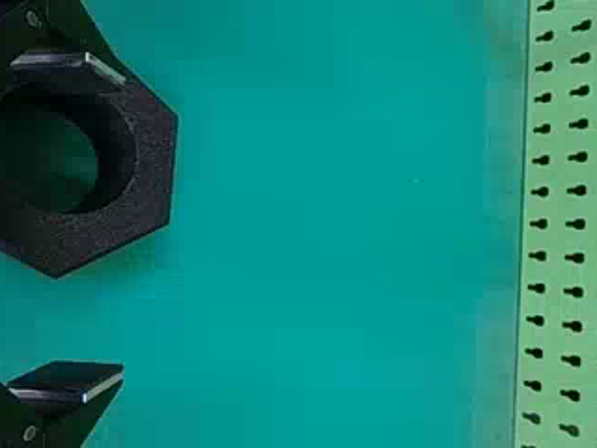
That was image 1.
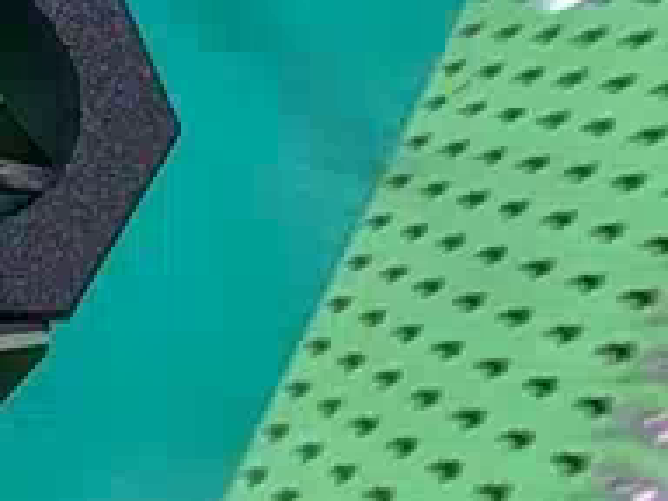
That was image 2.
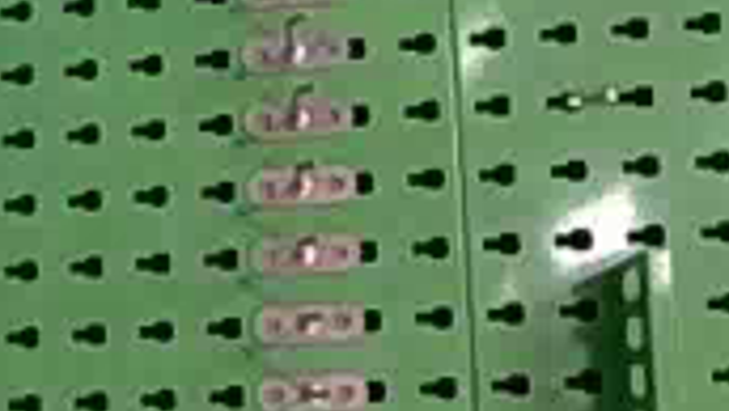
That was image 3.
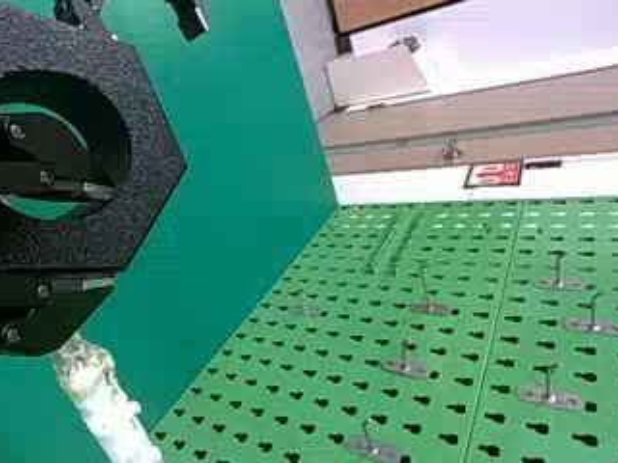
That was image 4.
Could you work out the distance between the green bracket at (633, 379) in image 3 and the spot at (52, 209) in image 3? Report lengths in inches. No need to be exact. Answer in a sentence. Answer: It's about 17 inches.
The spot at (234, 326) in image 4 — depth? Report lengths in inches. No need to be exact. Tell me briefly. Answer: Estimated at 36 inches.
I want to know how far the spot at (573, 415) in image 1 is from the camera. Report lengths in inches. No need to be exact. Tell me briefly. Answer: Somewhere near 22 inches.
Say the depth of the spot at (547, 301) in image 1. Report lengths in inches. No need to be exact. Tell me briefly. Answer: Roughly 24 inches.
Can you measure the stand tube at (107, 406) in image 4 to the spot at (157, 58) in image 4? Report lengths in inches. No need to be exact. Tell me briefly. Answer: Best guess: 25 inches.
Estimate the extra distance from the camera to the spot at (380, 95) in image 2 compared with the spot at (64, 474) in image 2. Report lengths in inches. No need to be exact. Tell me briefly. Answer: 6 inches behind.
